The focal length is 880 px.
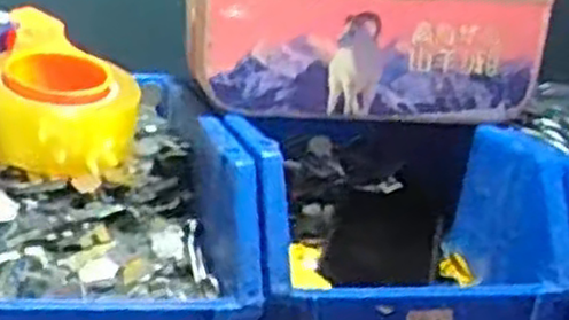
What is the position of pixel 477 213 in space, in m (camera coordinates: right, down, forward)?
(0.136, 0.039, 0.639)

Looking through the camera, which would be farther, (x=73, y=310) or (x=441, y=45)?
(x=441, y=45)

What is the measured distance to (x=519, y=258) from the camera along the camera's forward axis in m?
0.595

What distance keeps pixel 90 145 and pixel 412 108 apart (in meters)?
0.235

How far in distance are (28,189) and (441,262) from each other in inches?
12.12

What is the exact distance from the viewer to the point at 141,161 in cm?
64.7

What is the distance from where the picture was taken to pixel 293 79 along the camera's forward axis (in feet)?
2.059

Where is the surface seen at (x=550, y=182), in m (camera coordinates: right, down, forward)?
(0.166, 0.015, 0.571)

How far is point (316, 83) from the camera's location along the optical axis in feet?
2.072

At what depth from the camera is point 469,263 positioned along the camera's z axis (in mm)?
648

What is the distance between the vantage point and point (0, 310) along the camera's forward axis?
46.0 cm

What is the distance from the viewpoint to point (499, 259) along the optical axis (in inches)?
24.19

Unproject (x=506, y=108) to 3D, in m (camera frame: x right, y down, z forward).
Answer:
(0.161, -0.037, 0.664)

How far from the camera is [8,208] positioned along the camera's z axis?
0.588 m

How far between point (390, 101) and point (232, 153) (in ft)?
0.505

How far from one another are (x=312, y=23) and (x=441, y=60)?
3.85 inches

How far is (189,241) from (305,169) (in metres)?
0.218

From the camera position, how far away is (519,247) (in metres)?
0.594

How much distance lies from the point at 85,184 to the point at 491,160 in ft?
0.942
